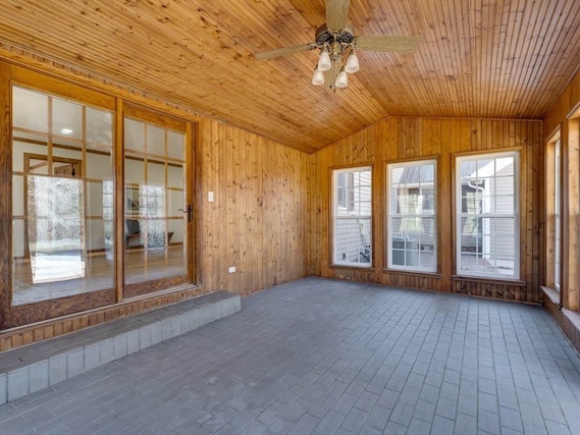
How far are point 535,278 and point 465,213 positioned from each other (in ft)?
4.24

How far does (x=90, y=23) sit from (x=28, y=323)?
101 inches

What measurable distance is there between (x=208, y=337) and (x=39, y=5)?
3.10m

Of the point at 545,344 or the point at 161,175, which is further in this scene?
the point at 161,175

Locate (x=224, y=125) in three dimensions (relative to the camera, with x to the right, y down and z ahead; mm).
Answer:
(-982, -1377, 4476)

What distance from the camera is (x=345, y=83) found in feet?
8.54

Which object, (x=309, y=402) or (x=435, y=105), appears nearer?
(x=309, y=402)

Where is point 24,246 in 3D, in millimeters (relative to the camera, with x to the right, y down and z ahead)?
(-2381, 256, 2656)

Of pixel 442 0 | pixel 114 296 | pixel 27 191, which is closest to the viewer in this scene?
pixel 442 0

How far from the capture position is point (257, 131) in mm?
4970

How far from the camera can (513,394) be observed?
2.15 meters

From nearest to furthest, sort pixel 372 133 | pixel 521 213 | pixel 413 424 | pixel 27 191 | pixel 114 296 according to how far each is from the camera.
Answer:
pixel 413 424 < pixel 27 191 < pixel 114 296 < pixel 521 213 < pixel 372 133

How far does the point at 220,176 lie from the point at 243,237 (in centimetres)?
105

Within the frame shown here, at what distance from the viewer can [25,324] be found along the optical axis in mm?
2561

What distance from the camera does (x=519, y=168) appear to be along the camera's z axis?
445cm

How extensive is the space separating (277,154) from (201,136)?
173 centimetres

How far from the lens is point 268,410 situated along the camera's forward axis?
196 centimetres

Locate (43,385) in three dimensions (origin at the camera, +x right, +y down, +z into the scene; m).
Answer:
(-1.82, 1.24, 2.18)

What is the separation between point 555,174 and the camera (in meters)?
4.07

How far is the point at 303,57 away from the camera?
3213mm

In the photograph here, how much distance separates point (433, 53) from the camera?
3.02m

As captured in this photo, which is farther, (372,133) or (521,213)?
(372,133)

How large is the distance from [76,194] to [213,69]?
6.23 ft
